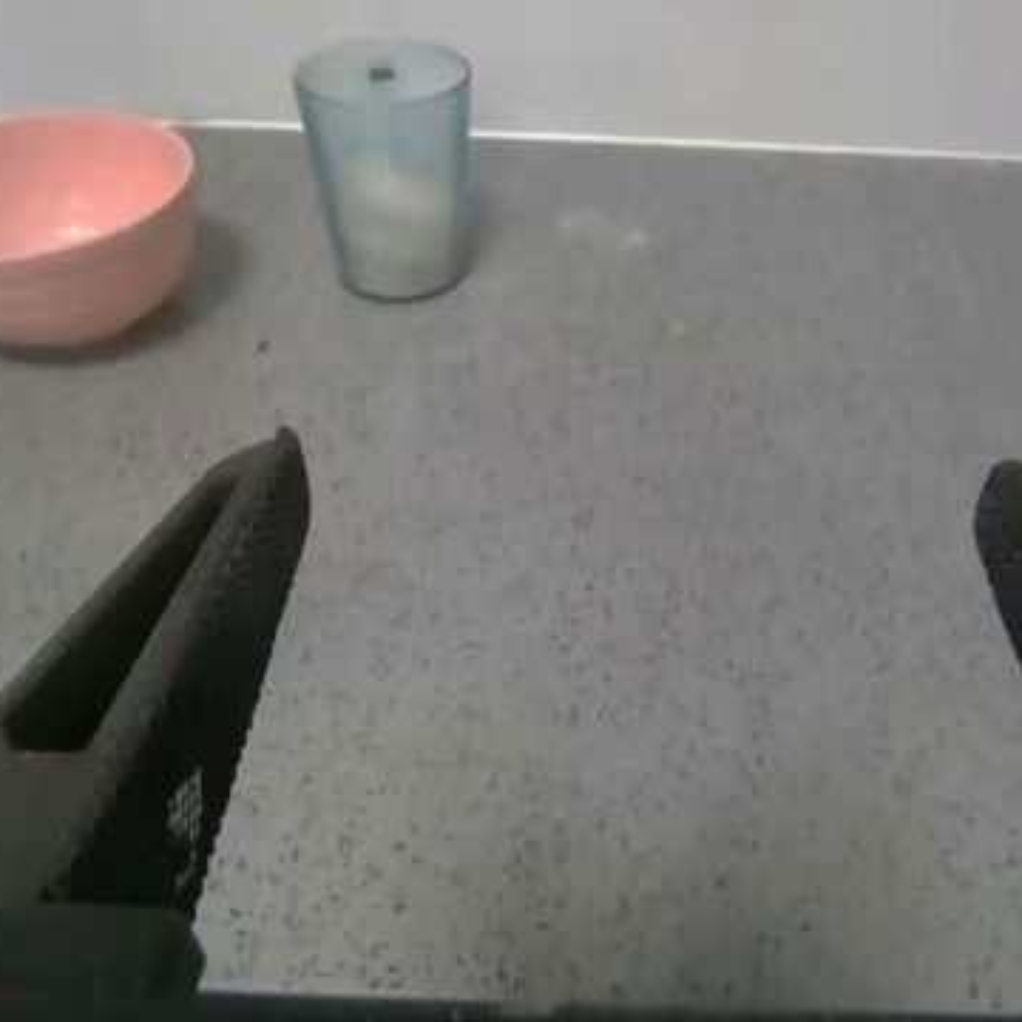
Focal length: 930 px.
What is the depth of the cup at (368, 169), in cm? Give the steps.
Physical size ≈ 7.6 cm
Edge pixels: (312, 171), (468, 168)
Size in pixels = √((468 − 312)² + (171 − 168)²) = 156 px
Distance from the camera = focal length × physical size ÷ size in pixels = 930 × 7.6 ÷ 156 = 45.3 cm
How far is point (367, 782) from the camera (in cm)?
29.6
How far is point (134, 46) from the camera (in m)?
0.604
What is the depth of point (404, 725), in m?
0.312
